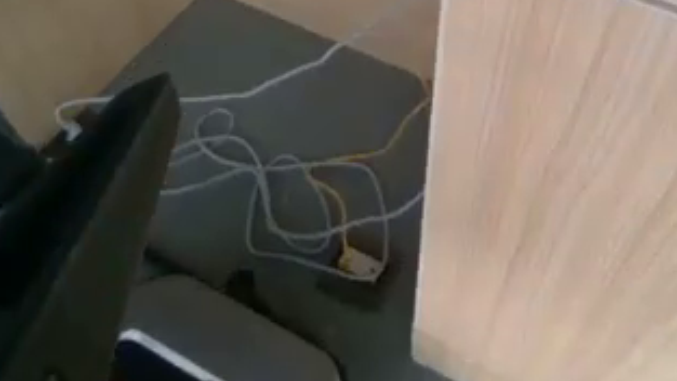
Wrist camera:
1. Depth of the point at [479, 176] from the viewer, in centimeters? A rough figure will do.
around 51 cm
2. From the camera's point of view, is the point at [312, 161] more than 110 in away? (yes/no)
no
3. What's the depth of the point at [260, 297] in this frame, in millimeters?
around 1178 mm
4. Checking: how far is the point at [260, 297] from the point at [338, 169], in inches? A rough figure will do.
around 10 in
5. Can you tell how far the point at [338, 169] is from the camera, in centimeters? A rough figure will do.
around 125 cm
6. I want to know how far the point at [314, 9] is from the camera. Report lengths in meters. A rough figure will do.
around 1.33 m
